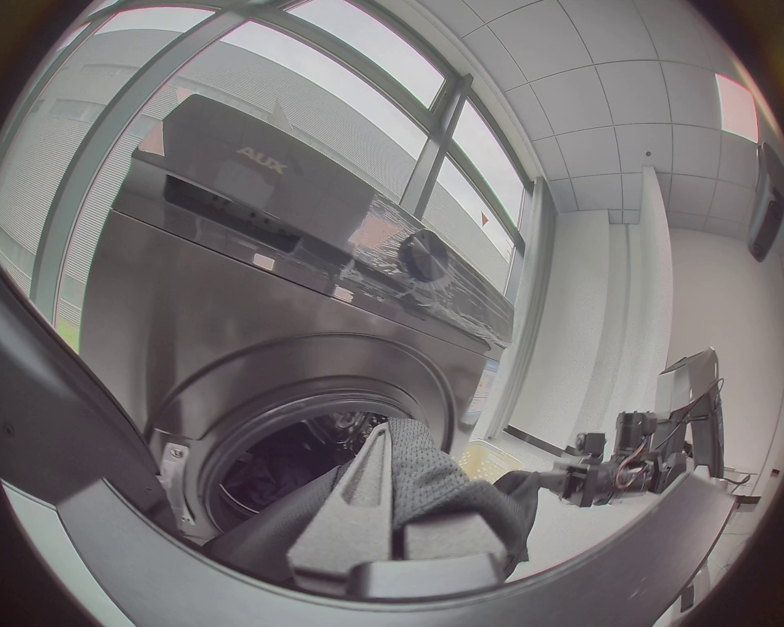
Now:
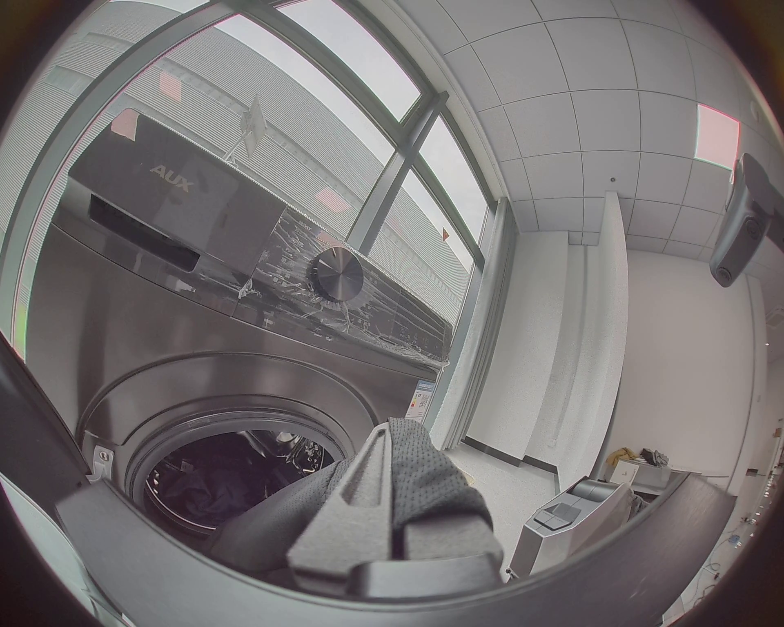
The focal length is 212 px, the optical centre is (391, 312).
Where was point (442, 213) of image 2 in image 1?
[479, 197]
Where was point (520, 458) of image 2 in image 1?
[562, 448]
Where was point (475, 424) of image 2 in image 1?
[518, 412]
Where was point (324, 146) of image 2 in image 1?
[358, 139]
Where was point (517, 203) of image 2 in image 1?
[554, 183]
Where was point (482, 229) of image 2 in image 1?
[520, 212]
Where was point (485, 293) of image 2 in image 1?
[527, 277]
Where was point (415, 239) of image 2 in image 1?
[455, 225]
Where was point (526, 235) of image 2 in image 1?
[565, 216]
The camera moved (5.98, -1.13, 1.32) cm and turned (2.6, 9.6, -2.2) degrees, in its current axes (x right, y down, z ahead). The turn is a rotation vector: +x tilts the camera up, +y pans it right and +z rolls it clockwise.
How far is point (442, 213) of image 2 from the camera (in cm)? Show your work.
Same point in image 1: (479, 197)
Lens distortion: too large to triangulate
Estimated depth ≈ 161.0 cm
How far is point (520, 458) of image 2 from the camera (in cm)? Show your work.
Same point in image 1: (562, 448)
Lens distortion: too large to triangulate
Estimated depth ≈ 167.5 cm
